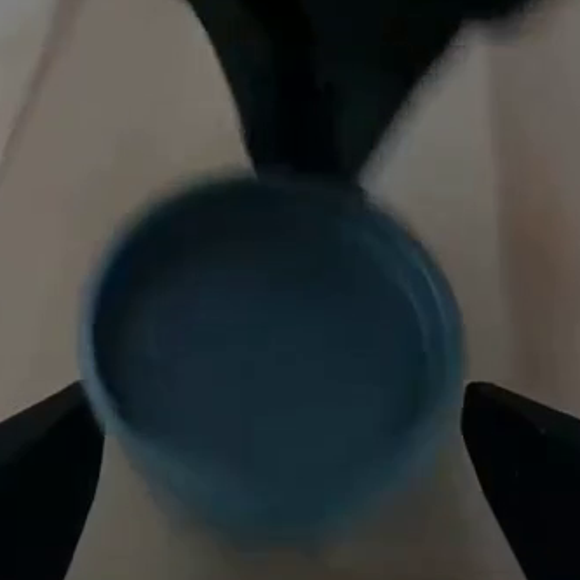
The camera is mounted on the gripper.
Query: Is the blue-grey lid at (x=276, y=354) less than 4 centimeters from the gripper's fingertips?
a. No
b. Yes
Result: b
